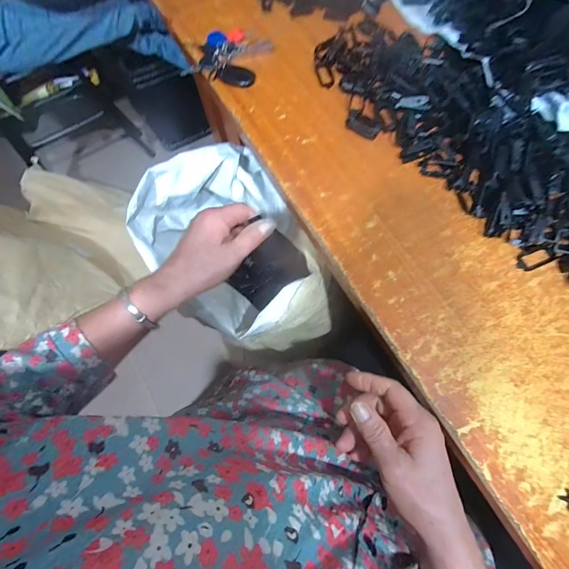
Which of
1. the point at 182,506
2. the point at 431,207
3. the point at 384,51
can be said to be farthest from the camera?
the point at 384,51

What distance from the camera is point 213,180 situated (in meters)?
0.571

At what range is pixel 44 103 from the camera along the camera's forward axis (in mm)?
911

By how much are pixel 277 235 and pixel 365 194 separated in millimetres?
285

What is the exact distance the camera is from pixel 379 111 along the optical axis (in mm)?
475

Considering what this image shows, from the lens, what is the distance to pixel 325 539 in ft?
0.703

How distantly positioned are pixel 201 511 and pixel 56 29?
1054 millimetres

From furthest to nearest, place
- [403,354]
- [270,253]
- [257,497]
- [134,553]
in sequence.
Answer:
[270,253] → [403,354] → [257,497] → [134,553]

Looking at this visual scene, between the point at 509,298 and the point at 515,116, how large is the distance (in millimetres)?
252

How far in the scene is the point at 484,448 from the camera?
34.1 cm

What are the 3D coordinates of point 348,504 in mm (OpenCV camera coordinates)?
(54, 188, 274)

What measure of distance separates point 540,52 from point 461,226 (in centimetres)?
27.3

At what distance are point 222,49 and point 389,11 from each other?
293 millimetres

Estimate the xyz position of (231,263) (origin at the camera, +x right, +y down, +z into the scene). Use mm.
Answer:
(-54, -21, 324)

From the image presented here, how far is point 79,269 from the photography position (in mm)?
900

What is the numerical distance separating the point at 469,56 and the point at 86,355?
0.635 m

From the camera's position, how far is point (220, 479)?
20.1cm

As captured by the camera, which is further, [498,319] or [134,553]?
[498,319]

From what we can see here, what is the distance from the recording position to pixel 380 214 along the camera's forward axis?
0.429 metres

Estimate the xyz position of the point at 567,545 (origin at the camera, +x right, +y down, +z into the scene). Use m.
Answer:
(0.276, 0.254, 0.314)

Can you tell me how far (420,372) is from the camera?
1.202 feet

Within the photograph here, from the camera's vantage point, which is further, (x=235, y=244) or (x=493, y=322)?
(x=493, y=322)

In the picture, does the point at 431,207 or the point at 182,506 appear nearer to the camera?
the point at 182,506
